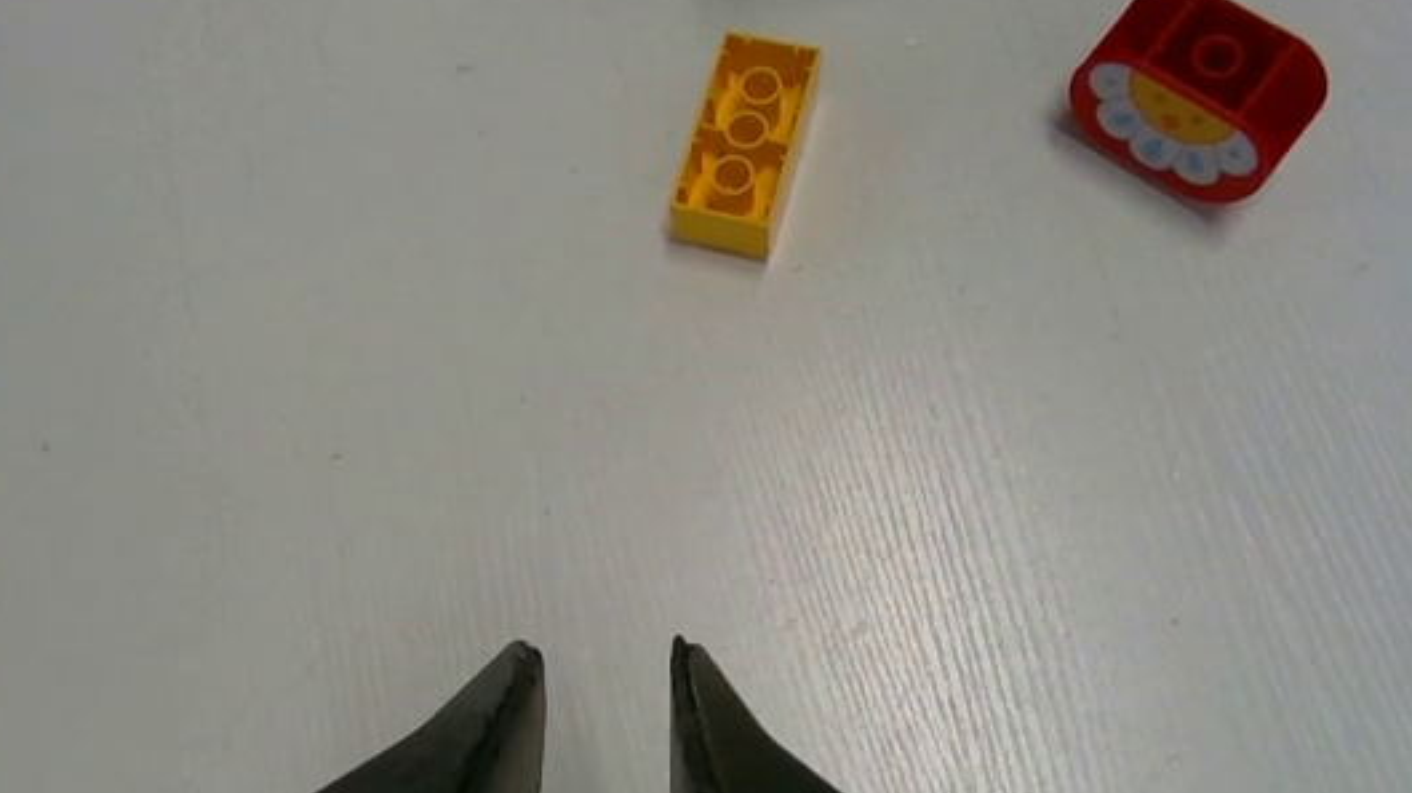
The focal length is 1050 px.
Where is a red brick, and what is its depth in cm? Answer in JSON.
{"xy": [1199, 89], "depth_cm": 29.5}
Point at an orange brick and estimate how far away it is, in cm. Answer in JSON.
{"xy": [746, 142], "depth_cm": 33.3}
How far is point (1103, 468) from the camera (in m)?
0.31
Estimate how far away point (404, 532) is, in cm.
32.8
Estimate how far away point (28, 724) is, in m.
0.33
